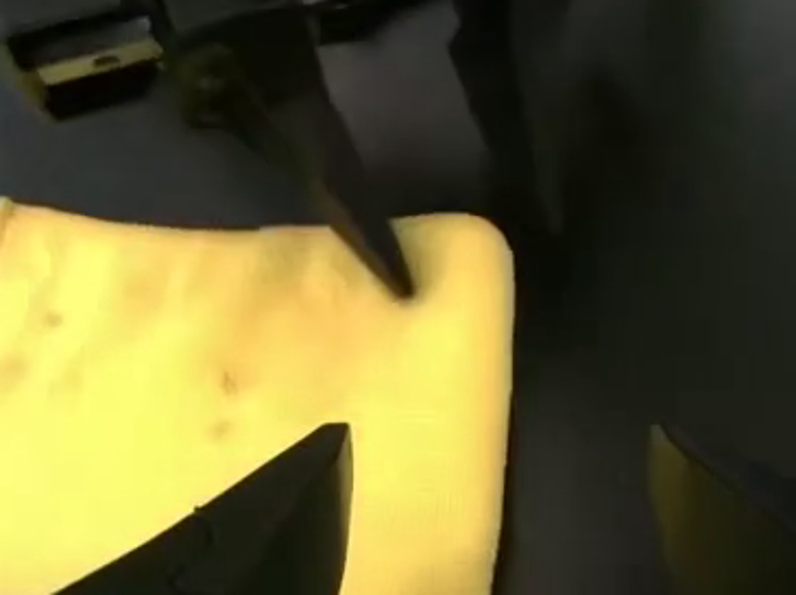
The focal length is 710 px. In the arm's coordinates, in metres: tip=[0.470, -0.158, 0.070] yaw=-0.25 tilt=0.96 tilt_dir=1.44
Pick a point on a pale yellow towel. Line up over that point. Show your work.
Pale yellow towel: at (112, 360)
Spot straight below the gripper: (532, 576)
Gap right in the picture: about -0.122 m
Gap up in the picture: about 0.068 m
Picture right, in the arm's axes = (cos(yaw), sin(yaw)) = (cos(-0.25), sin(-0.25)) = (0.969, -0.247)
Picture up, in the arm's axes = (-sin(yaw), cos(yaw)) = (0.247, 0.969)
Move = gap right * picture right + gap up * picture up = -0.122 * (0.969, -0.247) + 0.068 * (0.247, 0.969) = (-0.101, 0.096) m
Target = tip + move = (0.470, -0.158) + (-0.101, 0.096) = (0.369, -0.062) m
Length of the move = sqrt((-0.101)^2 + 0.096^2) = 0.139 m
Lined up to begin with (within 0.02 m)? 0.139 >= 0.02, so no
